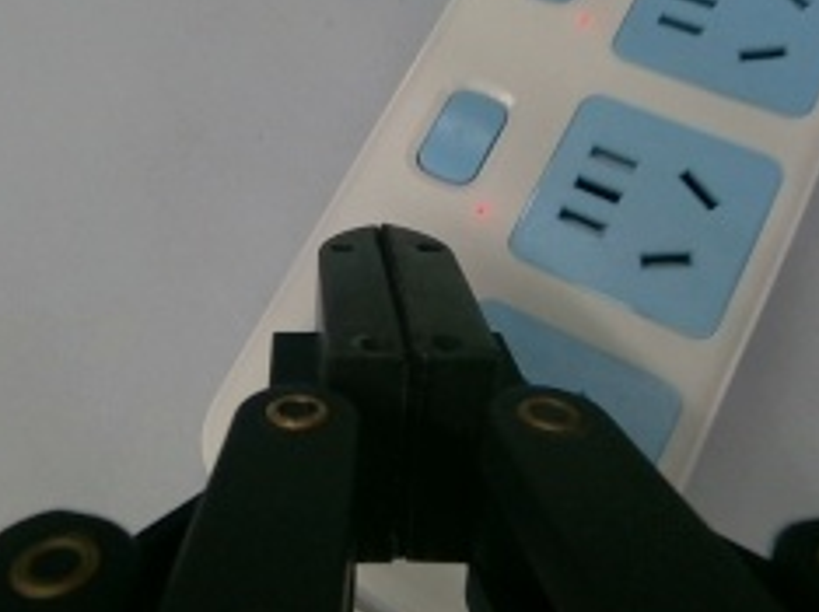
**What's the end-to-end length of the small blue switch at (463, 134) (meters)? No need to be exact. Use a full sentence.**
The length of the small blue switch at (463, 134) is about 0.02 meters.

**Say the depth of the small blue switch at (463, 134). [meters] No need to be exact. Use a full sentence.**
Relative to the camera, the small blue switch at (463, 134) sits at a depth of 0.14 meters.

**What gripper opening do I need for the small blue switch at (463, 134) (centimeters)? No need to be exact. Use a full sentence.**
To grasp the small blue switch at (463, 134), the gripper must open about 1 centimeter.

